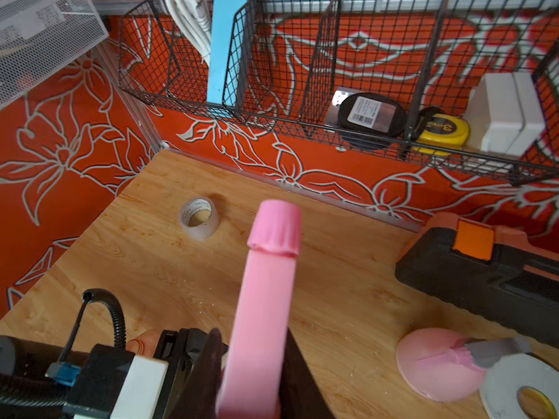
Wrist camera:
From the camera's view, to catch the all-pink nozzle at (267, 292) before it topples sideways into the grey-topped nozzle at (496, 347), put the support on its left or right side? Right.
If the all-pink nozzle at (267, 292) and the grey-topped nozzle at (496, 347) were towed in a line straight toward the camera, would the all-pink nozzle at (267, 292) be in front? Yes.
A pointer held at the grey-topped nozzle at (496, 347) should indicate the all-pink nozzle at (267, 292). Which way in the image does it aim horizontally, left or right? Left.
